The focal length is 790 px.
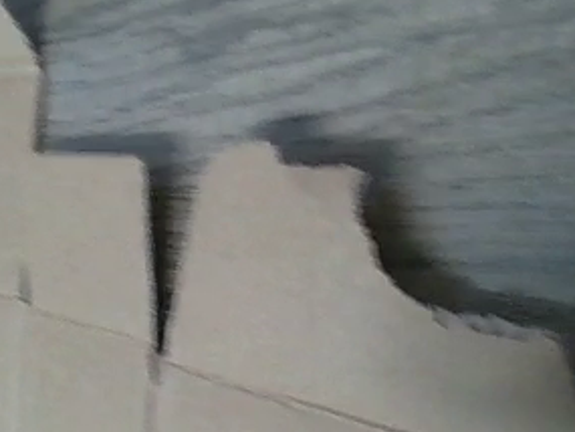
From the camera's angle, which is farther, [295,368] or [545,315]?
[295,368]

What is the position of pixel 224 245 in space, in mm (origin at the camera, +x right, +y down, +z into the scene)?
(-13, 6, 163)

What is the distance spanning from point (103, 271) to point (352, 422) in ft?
0.263

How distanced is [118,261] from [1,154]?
6.4 centimetres

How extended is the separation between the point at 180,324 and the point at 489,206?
0.077 m

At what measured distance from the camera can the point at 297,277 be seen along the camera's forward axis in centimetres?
14.9

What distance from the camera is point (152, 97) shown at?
7.18 inches

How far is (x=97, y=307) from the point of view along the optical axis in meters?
0.191

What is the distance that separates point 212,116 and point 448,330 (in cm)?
7.1

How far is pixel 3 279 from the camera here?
222mm

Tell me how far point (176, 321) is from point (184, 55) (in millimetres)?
58

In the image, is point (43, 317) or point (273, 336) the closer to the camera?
point (273, 336)

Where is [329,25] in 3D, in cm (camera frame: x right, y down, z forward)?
(0.8, -3.4, 14.8)

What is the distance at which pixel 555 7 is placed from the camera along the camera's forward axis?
0.119 meters

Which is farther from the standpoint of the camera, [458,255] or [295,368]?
[295,368]

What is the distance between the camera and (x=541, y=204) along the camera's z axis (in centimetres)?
11.8

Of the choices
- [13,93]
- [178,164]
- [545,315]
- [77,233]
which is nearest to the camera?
[545,315]

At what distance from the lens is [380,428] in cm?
13.4

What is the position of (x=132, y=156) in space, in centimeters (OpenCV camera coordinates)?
(-3.6, -1.4, 18.7)

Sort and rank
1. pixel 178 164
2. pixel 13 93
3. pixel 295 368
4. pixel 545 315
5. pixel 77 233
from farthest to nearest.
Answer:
pixel 13 93 → pixel 77 233 → pixel 178 164 → pixel 295 368 → pixel 545 315

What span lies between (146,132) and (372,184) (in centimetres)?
6.6

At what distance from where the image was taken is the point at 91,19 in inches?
7.90

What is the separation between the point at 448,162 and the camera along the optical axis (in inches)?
5.08
